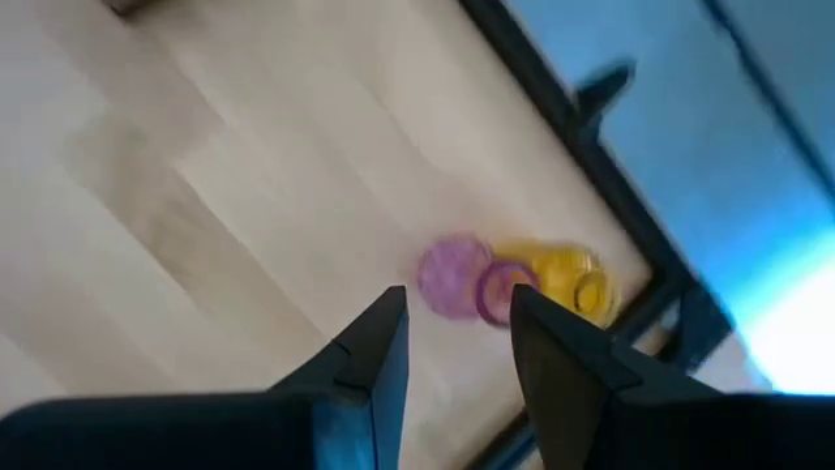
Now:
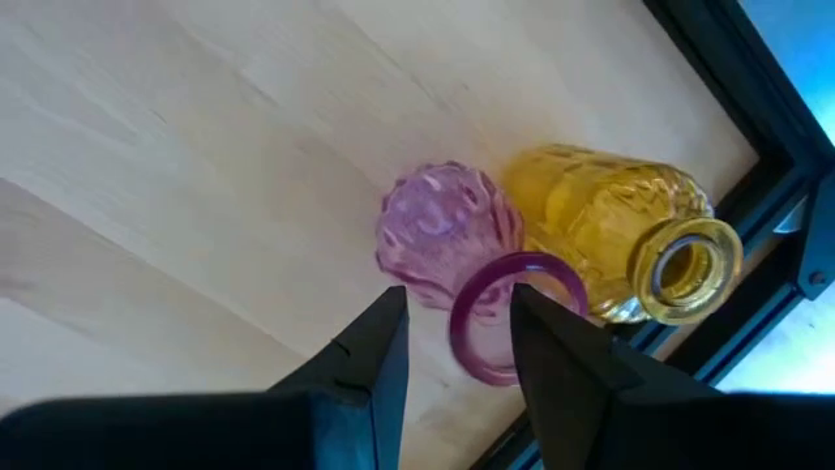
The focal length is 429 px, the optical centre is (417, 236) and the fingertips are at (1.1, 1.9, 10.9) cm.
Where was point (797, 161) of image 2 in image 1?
[668, 276]
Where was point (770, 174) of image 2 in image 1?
[657, 285]
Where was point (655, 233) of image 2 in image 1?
[576, 282]
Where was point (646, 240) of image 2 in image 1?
[571, 287]
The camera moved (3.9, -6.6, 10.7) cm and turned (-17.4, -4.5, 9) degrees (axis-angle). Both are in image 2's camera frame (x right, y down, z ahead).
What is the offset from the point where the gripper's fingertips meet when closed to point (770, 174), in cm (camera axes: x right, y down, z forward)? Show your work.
In image 1: (657, 285)
Lens distortion: small
Corrected for the turn = (657, 285) rotated by (17.4, 4.5, -9) degrees = (705, 109)
Shift in x = 705 - 770 = -65 px
Pixels from centre = 705 - 417 = 288 px
Depth = (focal length · move right - pixels from centre · move ahead) / shift = (429 · 3.9 - 288 · 10.7) / (-65) = (1673.1 - 3081.6) / (-65) = -1408.5 / (-65) = 21.7 cm
Right of the camera ≈ 18.1 cm
Down from the camera ≈ -3.2 cm
Offset = (right, down, depth) - fingertips = (18.1, -3.2, 21.7) - (1.1, 1.9, 10.9) = (17.0, -5.1, 10.8) cm
Between the fingers? no
